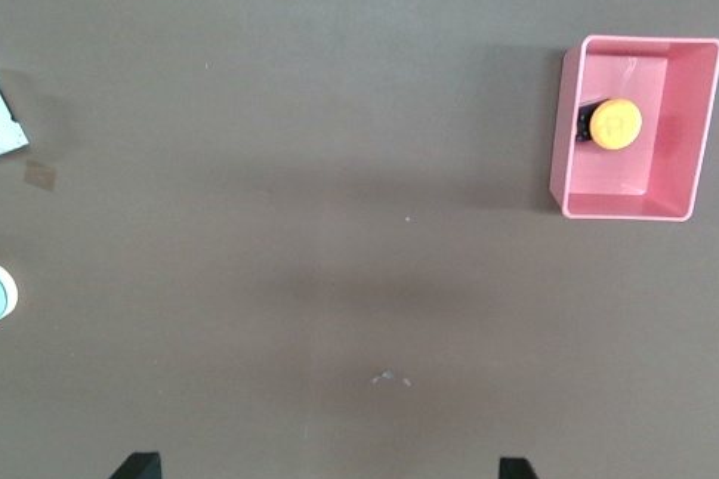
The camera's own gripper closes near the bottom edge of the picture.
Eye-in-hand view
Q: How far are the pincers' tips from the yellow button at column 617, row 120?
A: 0.383 metres
